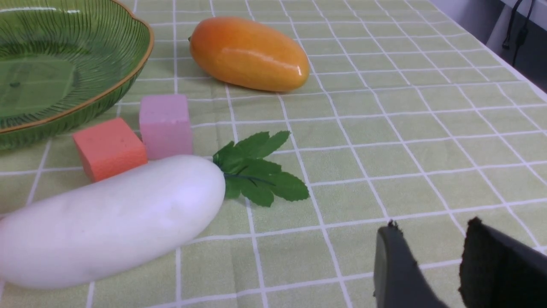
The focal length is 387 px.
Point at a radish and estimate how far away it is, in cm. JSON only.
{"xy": [106, 222], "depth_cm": 19.8}
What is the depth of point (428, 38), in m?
0.50
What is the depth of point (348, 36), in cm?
48.6
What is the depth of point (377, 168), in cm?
31.3
